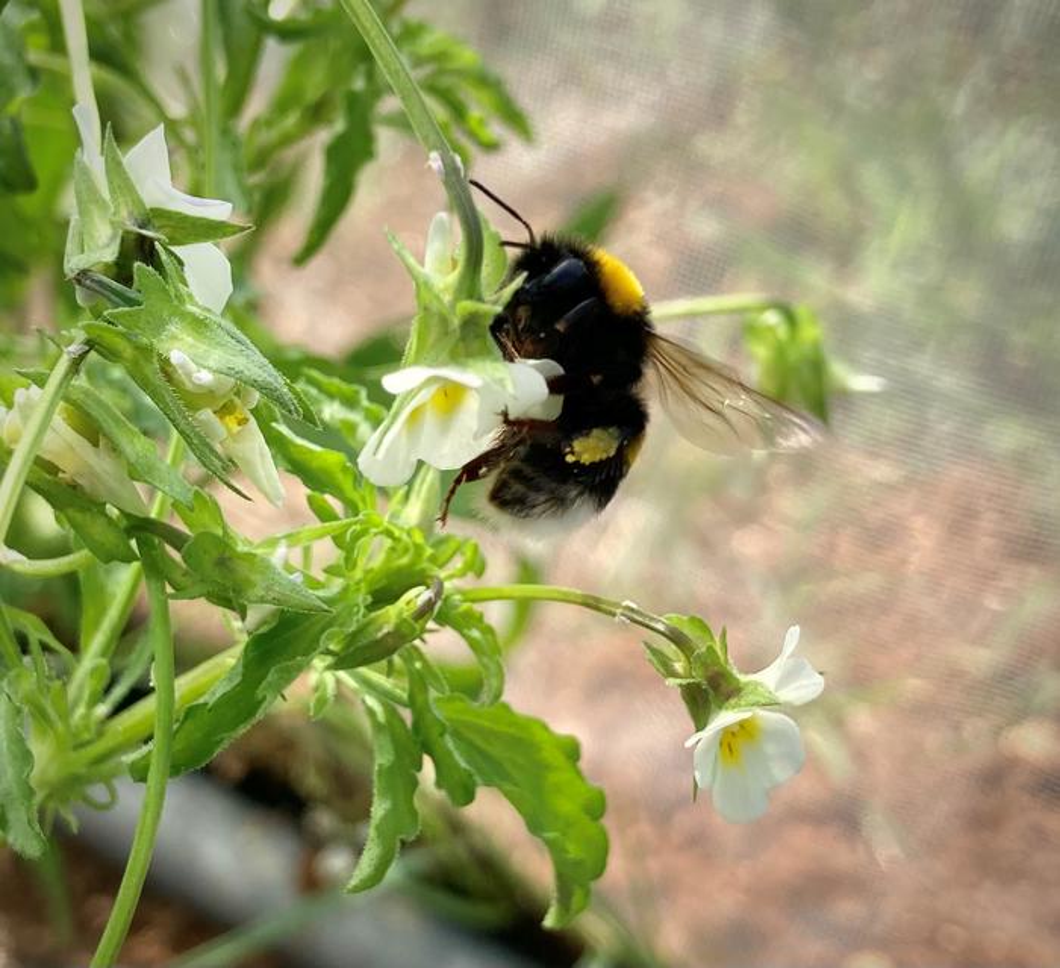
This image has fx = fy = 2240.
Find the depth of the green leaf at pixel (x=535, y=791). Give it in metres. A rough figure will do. About 0.13 m from the camera.
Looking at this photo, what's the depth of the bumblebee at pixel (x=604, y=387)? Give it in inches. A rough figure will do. Its depth is about 6 in.
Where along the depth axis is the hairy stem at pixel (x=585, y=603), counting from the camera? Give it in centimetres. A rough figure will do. I'd say 12 cm.
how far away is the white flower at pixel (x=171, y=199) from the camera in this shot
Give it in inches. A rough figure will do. I'd estimate 5 in.
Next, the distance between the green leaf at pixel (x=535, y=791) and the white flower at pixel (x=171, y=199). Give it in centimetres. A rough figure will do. About 4 cm apart.
